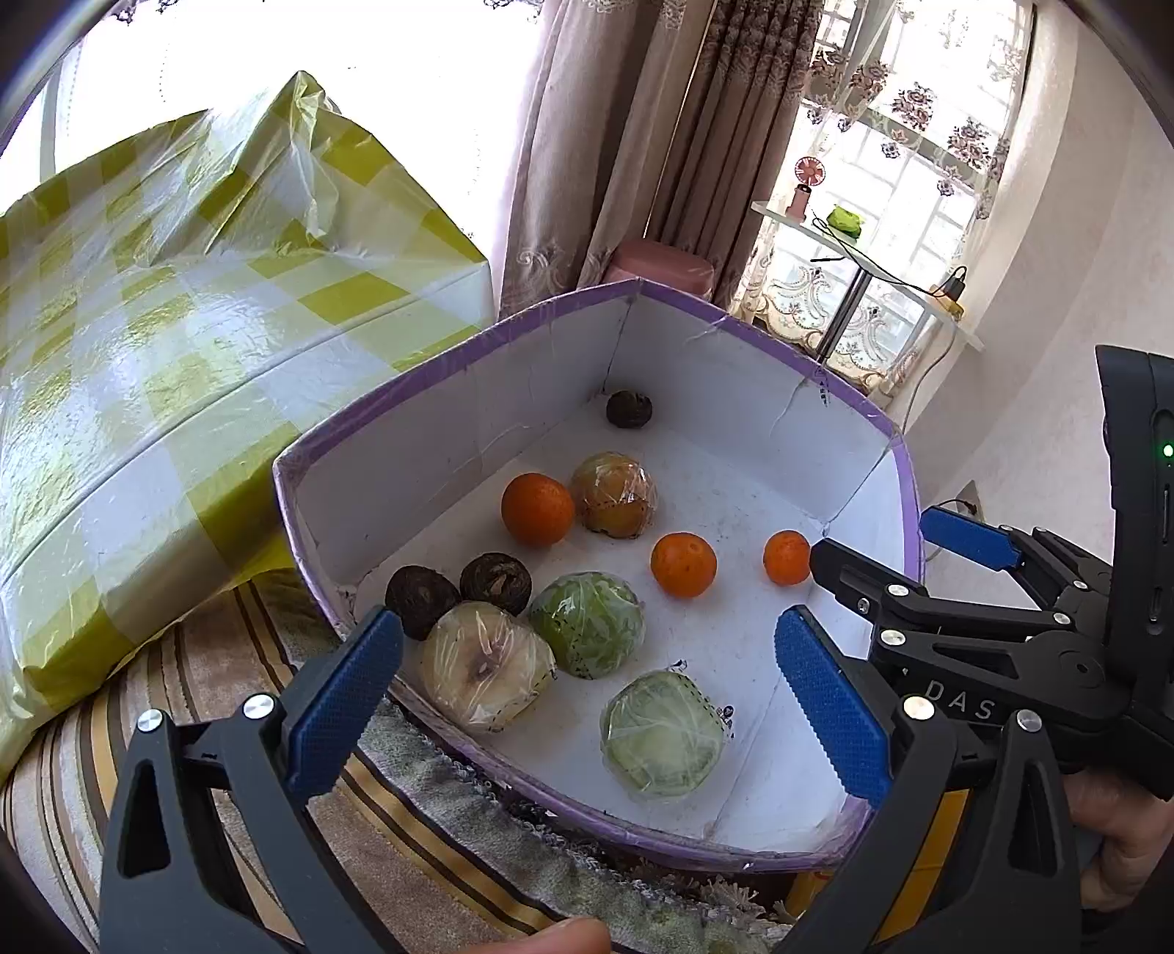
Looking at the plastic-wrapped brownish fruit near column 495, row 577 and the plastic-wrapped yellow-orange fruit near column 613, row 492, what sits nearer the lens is the plastic-wrapped brownish fruit.
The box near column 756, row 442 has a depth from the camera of 357 millimetres.
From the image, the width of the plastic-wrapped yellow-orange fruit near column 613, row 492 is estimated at 58 millimetres.
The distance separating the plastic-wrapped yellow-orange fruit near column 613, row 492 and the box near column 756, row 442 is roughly 147 millimetres.
